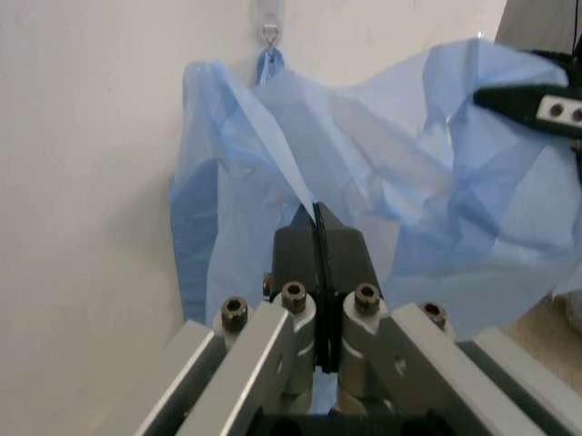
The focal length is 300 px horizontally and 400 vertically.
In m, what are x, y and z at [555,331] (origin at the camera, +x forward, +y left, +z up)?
(0.958, -0.867, -0.273)

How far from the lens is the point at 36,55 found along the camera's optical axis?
324 millimetres

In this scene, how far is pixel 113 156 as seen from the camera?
1.292ft

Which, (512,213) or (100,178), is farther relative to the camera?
(100,178)

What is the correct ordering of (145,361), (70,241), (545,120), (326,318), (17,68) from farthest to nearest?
(145,361)
(70,241)
(17,68)
(545,120)
(326,318)

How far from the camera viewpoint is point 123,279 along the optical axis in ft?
1.530

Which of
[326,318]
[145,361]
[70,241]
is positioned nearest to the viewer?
[326,318]

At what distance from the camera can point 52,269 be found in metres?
0.414

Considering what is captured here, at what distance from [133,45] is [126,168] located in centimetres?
12.2

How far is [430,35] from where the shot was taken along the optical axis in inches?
21.31

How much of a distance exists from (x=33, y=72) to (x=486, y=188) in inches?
17.73

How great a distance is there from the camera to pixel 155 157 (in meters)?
0.417

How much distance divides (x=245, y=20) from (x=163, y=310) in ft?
1.250

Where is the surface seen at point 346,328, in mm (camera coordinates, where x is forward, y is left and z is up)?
(88, -17, -24)

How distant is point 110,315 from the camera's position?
0.480 metres

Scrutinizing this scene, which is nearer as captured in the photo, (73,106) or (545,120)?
(545,120)

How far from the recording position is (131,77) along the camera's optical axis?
0.369m

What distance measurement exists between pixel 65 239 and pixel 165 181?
14.6 centimetres

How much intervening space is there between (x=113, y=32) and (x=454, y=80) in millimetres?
362

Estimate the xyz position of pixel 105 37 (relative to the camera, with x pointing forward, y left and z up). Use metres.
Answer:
(0.343, 0.216, 0.160)

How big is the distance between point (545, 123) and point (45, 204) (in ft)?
1.699

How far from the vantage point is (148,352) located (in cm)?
54.1

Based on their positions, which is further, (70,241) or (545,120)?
(70,241)
